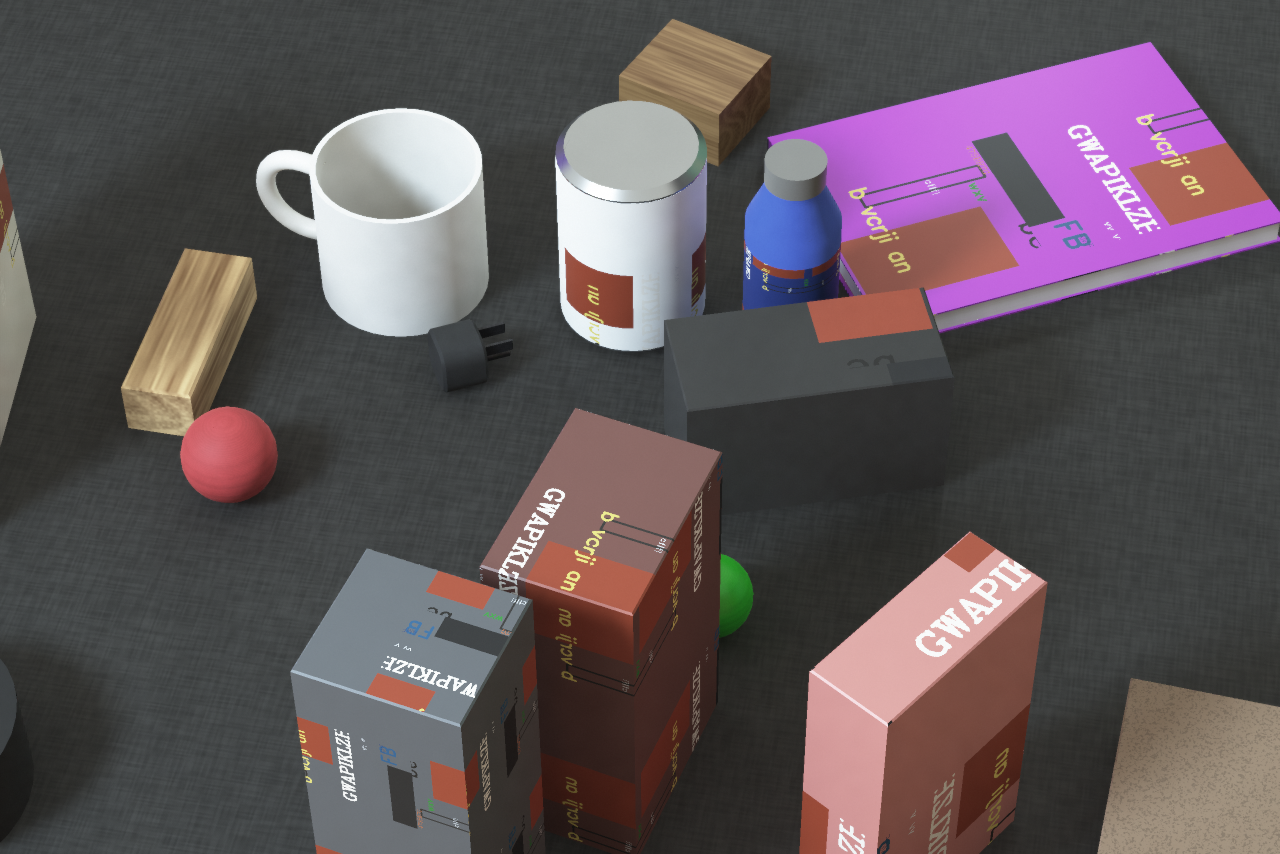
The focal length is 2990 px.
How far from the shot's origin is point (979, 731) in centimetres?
122.2

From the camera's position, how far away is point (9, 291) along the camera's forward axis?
1476 mm

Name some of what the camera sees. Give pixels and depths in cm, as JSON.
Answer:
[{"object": "bottle", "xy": [792, 230], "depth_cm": 143.3}, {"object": "box", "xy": [925, 713], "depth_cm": 116.7}]

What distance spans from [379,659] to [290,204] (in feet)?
1.70

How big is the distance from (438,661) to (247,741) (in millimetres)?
251

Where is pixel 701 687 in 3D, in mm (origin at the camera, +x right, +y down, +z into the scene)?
(27, 115, 1319)

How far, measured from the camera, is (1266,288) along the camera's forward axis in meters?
1.54

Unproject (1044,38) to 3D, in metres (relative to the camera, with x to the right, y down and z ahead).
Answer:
(0.227, -0.218, 1.681)

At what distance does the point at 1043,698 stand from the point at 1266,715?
107 millimetres

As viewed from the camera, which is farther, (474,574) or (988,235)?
(988,235)

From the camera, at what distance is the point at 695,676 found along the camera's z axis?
4.273ft

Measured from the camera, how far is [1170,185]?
1573mm

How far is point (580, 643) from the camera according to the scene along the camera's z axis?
120.2 cm

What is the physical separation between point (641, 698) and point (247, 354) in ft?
1.25

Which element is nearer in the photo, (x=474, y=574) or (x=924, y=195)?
(x=474, y=574)

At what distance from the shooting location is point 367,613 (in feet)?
3.73

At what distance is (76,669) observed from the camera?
1374mm

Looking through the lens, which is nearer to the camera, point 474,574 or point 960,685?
point 960,685
